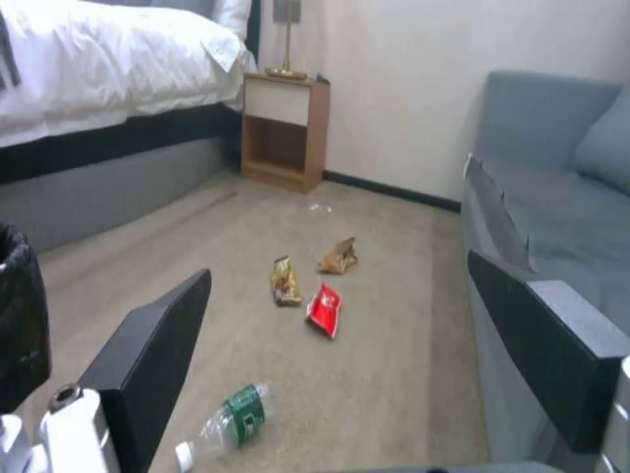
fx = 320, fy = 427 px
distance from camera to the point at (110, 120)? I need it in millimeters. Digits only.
1075

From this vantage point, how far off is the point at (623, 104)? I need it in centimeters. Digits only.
121.8

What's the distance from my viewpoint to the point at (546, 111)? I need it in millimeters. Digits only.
1448

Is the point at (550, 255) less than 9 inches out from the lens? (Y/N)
N

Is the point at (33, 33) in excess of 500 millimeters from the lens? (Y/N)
Y

